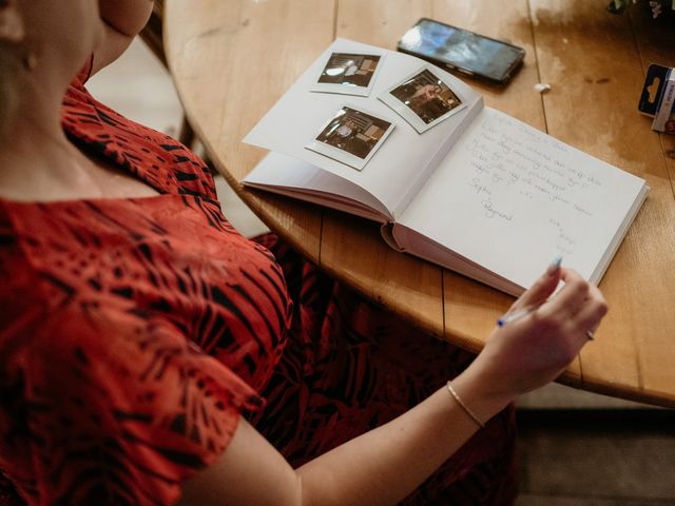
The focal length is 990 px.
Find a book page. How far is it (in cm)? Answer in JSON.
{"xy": [524, 202], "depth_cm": 107.1}
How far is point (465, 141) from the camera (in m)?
1.129
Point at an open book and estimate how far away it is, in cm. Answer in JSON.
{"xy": [449, 178], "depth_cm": 109.0}
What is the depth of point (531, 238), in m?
1.043
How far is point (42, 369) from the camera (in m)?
0.808
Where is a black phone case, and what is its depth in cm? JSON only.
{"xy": [462, 69], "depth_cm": 122.2}
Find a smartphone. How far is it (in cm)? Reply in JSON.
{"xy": [462, 51], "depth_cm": 124.2}
